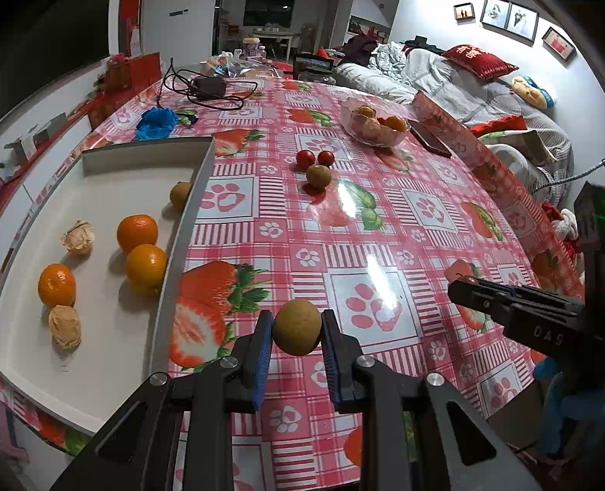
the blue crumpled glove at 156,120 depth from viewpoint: 29.0 cm.
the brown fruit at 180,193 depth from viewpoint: 18.6 cm.
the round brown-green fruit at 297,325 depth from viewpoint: 10.1 cm.
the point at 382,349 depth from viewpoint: 15.3 cm.
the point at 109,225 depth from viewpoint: 17.4 cm.
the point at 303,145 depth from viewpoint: 31.4 cm.
